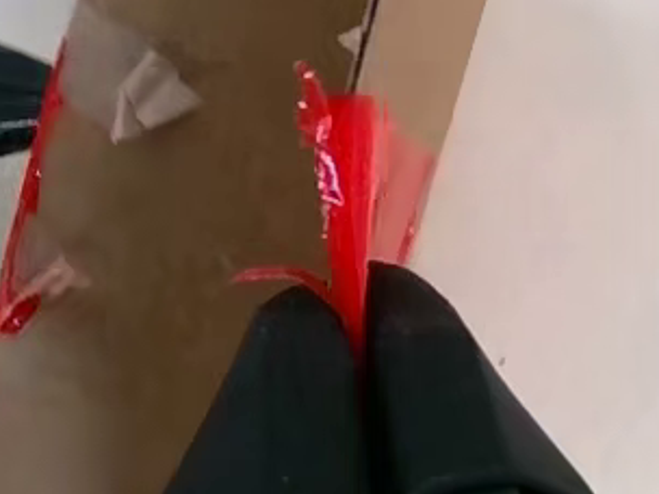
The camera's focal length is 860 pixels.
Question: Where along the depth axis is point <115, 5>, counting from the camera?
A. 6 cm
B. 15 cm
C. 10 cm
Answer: B.

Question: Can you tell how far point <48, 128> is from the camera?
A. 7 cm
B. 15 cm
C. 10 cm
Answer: B.

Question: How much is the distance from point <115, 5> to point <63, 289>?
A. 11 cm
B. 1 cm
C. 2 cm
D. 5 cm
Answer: D.

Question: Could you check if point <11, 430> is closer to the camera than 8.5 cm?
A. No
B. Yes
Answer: A.

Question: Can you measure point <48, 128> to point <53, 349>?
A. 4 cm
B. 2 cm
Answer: A.

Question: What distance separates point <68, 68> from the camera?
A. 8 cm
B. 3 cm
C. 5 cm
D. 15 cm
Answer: D.

